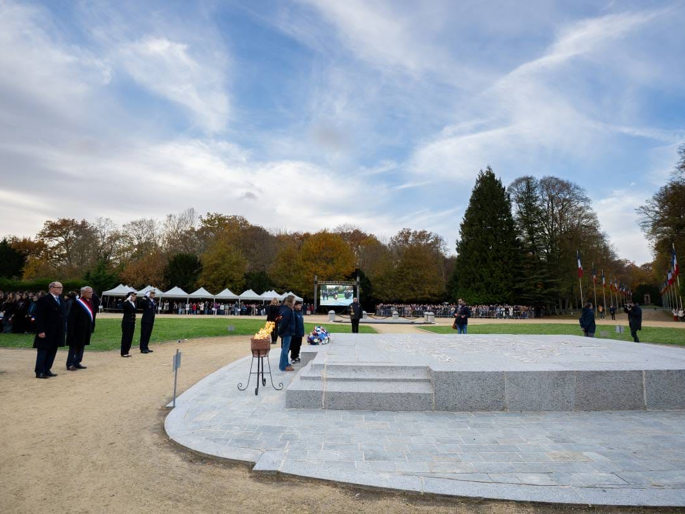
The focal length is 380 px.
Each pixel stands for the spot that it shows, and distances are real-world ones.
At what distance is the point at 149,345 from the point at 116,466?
11.1 m

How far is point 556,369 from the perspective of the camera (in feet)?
20.6

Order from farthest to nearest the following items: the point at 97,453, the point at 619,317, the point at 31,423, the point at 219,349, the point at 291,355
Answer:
the point at 619,317, the point at 219,349, the point at 291,355, the point at 31,423, the point at 97,453

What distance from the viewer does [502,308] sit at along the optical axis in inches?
1651

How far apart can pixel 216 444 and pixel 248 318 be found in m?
29.2

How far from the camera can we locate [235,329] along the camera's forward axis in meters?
20.2

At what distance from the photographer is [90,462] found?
4118mm

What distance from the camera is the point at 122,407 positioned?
20.6 ft

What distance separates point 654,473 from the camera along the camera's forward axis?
375 centimetres

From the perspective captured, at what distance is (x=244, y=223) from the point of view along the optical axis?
58294 millimetres

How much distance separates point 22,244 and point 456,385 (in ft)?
231

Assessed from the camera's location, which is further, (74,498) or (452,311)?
(452,311)

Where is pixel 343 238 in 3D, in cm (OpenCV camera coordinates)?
(20, -296, 6197)

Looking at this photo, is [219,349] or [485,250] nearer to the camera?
[219,349]

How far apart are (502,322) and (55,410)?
31490 mm

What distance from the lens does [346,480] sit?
11.8ft

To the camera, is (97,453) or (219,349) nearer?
(97,453)

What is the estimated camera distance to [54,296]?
8.54m

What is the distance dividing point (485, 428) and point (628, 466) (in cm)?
165

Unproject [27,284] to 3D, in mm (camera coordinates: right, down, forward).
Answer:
(-27371, 2394, 32694)

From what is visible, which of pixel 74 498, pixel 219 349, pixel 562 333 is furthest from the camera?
pixel 562 333

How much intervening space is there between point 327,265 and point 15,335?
33.2 m

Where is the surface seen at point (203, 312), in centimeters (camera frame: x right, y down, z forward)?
(-1474, 590, 3988)
